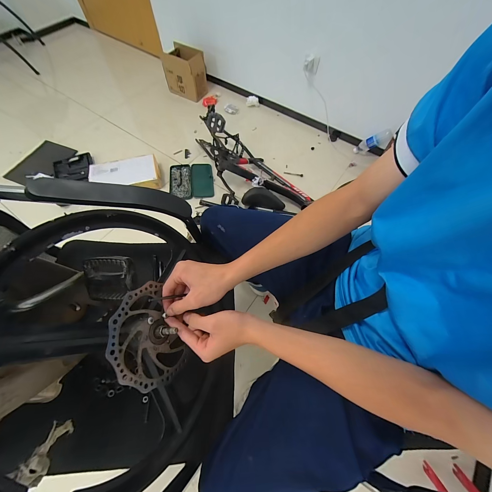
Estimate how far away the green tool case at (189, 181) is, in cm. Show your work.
Endpoints: (169, 182), (213, 182)
True size ≈ 25.9 cm
Size in pixels = 213 - 169 = 44 px
Focal length ≈ 220 px
Distance from the camera = focal length · true size / size in pixels = 220 · 25.9 / 44 = 129.5 cm
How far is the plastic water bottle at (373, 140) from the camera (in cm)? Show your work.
Endpoints: (354, 152), (392, 135)
True size ≈ 25.9 cm
Size in pixels = √((392 - 354)² + (152 - 135)²) = 42 px
Distance from the camera = focal length · true size / size in pixels = 220 · 25.9 / 42 = 135.7 cm
